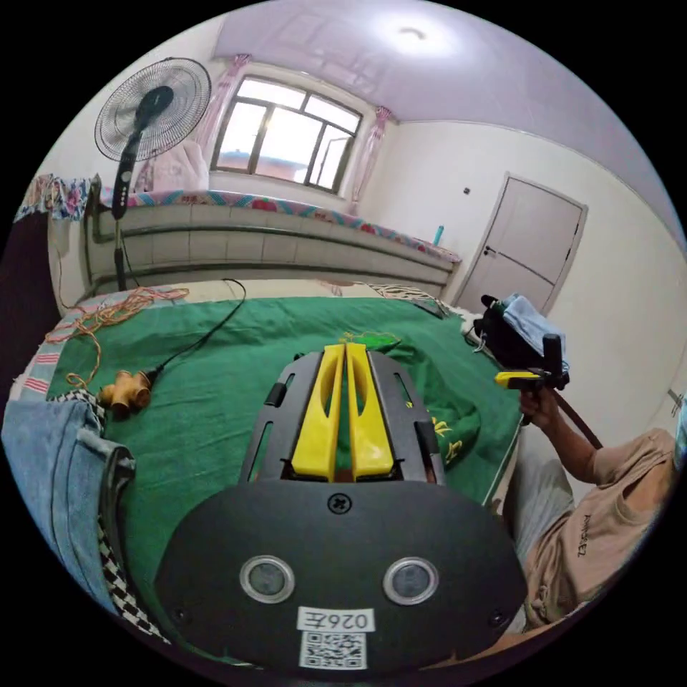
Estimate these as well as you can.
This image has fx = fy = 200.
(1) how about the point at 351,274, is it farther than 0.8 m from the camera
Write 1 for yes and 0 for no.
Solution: 1
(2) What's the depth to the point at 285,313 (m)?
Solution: 0.576 m.
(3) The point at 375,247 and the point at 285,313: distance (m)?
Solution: 1.291 m.
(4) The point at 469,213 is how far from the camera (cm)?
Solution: 199.4 cm.
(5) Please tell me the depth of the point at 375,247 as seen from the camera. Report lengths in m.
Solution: 1.546 m.
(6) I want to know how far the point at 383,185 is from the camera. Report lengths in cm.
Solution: 285.2 cm.
